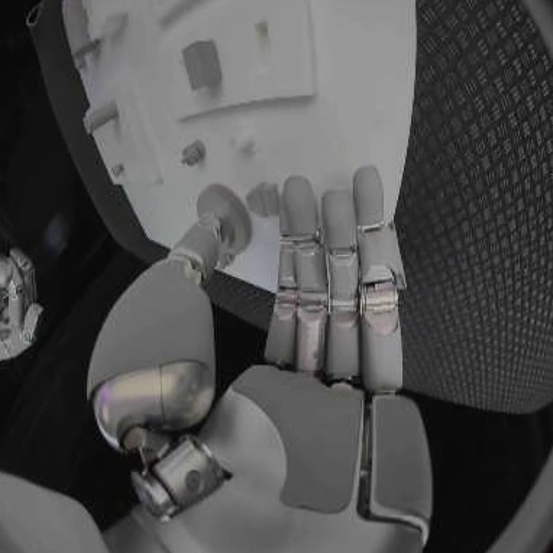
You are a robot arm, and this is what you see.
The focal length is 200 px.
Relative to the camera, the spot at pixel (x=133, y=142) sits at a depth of 154 millimetres.
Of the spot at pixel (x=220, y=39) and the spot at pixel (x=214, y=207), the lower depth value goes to the spot at pixel (x=220, y=39).
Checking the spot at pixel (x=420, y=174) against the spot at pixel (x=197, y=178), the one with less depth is the spot at pixel (x=420, y=174).
